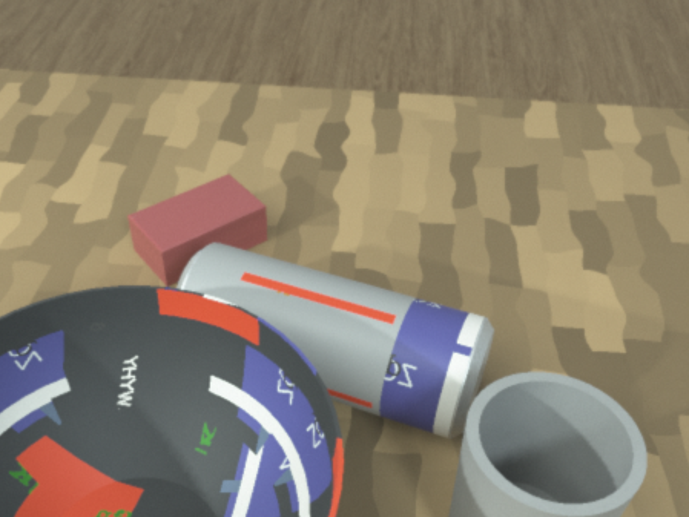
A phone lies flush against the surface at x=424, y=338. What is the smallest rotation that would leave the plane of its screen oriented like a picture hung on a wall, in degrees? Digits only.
71
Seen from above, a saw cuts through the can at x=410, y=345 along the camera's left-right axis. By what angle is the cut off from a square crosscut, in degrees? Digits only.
72
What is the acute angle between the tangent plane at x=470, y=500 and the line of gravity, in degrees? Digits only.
2
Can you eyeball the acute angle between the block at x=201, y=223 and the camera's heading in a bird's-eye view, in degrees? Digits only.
49
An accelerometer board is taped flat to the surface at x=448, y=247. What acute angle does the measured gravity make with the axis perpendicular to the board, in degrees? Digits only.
0
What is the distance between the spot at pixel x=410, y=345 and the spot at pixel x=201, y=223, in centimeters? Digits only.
15
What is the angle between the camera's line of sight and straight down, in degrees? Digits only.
49
